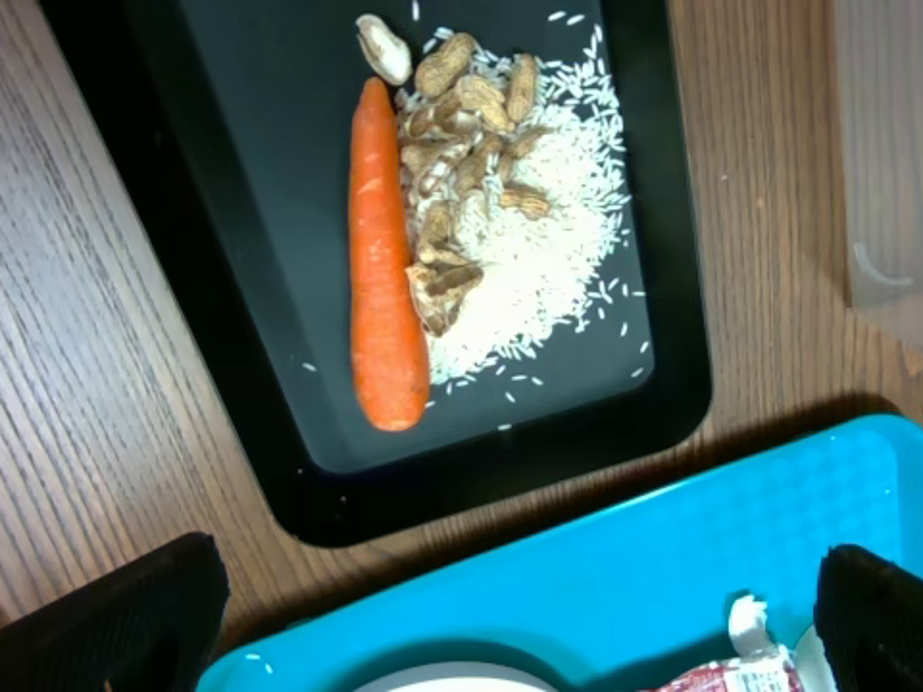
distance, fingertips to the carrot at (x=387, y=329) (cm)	16
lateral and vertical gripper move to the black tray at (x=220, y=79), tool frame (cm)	11 to the left; 6 up
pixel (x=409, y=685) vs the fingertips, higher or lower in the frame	lower
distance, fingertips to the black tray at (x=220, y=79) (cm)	21
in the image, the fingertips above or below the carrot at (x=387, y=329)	below
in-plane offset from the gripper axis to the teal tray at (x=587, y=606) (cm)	4 to the right; 21 down
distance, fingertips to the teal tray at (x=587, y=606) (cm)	28
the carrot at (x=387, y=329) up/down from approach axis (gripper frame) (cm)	3 down
